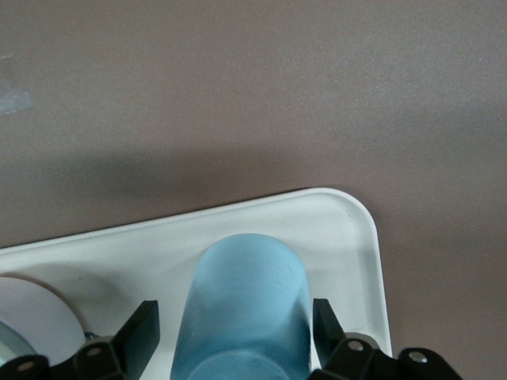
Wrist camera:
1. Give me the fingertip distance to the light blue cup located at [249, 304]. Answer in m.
That's about 0.046 meters.
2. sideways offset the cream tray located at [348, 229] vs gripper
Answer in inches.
Close to 2.6 inches to the right.
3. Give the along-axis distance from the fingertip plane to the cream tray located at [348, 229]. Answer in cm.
2.6 centimeters.
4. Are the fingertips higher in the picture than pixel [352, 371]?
Yes.
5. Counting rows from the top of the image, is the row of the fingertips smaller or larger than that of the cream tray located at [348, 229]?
The row number is larger for the fingertips.
